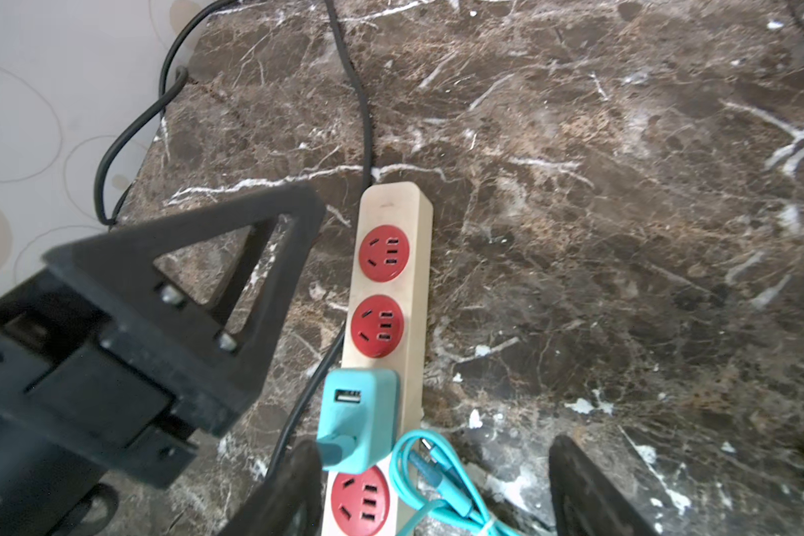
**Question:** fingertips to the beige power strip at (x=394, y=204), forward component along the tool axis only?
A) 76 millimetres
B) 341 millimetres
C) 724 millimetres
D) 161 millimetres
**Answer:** D)

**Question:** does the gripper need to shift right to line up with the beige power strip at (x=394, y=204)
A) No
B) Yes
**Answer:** A)

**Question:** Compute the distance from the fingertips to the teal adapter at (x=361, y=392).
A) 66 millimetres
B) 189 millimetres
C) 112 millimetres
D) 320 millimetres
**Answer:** A)

